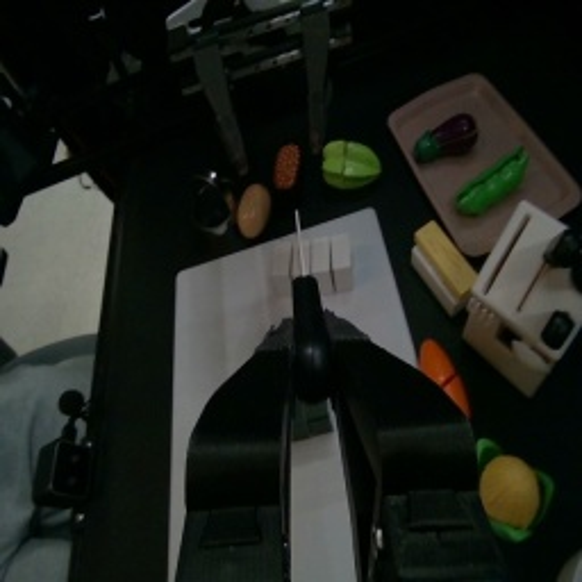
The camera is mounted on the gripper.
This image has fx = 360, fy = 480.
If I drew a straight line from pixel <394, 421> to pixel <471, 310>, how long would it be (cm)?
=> Estimated: 26.0 cm.
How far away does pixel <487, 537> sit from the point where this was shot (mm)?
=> Its depth is about 67 mm.
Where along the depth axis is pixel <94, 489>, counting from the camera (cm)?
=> I'd estimate 39.5 cm.
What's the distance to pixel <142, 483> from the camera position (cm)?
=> Looks like 38.5 cm.
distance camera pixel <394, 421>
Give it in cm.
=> I'd say 7.6 cm.
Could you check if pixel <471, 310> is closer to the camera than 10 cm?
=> No
